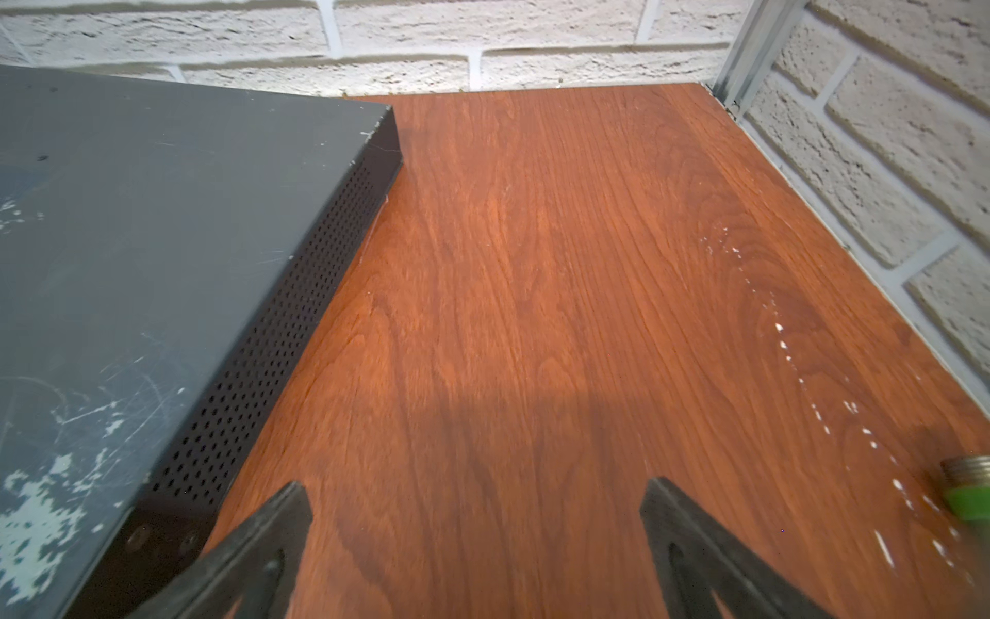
What's the distance to the grey box at 134,240 from the camera position?
1: 9.0 centimetres 2: 32.6 centimetres 3: 61.8 centimetres 4: 17.2 centimetres
4: 17.2 centimetres
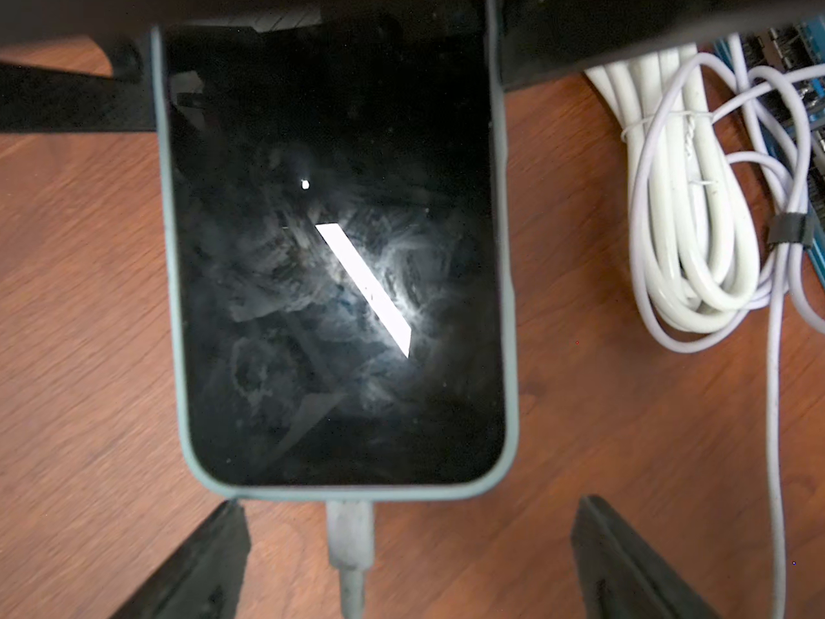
What's the distance to the phone from the camera position?
1: 4.6 centimetres 2: 9.3 centimetres
2: 9.3 centimetres
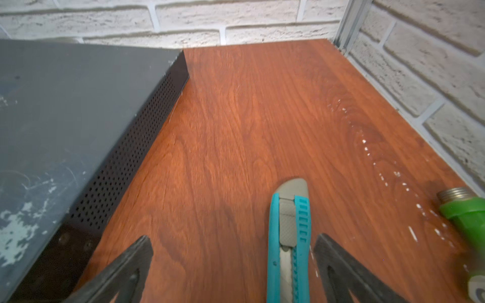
What's the distance to the large grey flat box at 65,118 from the camera position?
1: 17.5 centimetres 2: 8.1 centimetres
1: 17.5 centimetres
